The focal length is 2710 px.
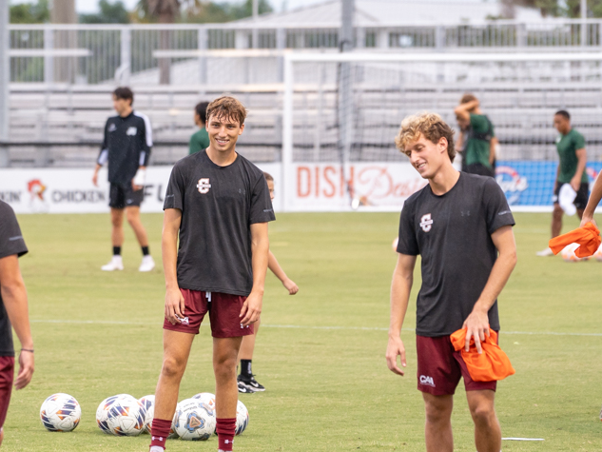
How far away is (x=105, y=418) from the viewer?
54.8ft

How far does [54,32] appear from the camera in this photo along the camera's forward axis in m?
74.1

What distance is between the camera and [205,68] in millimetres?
72925

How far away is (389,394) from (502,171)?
4136 centimetres

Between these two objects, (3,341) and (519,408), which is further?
(519,408)

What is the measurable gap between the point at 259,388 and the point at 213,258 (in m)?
5.44

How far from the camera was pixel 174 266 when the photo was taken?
14.4 m

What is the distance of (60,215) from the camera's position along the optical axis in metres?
59.2

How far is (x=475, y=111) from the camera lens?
136 ft

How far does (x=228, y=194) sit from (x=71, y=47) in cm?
6026

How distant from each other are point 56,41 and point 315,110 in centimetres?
886

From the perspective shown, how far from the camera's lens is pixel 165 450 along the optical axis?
1602 cm

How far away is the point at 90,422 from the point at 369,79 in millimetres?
54400

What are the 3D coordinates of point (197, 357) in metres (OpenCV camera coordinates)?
(-0.88, 1.12, 23.07)

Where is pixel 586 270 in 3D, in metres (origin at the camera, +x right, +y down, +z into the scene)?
(3.95, 0.62, 37.70)

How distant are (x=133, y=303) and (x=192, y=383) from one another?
33.0 ft

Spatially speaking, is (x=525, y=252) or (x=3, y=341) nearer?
(x=3, y=341)

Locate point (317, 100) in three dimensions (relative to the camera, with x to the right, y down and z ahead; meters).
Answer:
(0.41, -3.20, 69.13)

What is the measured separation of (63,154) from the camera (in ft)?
223

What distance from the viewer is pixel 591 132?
6789 cm

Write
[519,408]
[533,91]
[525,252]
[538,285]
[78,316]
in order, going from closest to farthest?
1. [519,408]
2. [78,316]
3. [538,285]
4. [525,252]
5. [533,91]

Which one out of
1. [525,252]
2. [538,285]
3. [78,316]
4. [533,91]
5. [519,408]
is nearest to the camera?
[519,408]
